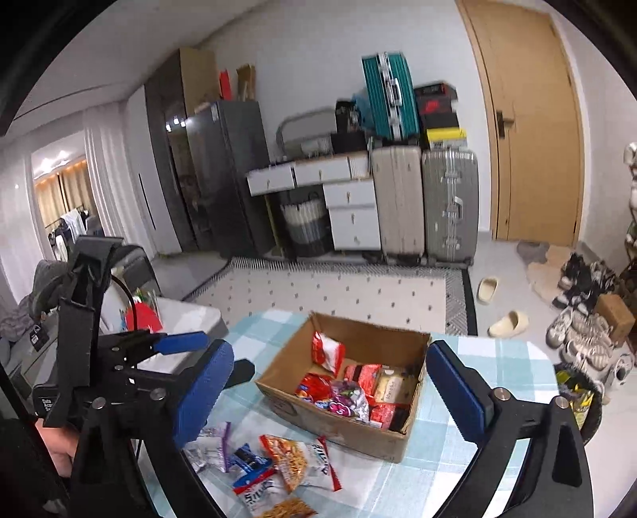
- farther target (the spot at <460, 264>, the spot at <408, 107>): The spot at <460, 264>
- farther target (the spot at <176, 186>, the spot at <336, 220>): The spot at <176, 186>
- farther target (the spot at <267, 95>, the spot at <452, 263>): The spot at <267, 95>
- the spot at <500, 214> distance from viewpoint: 1.87 m
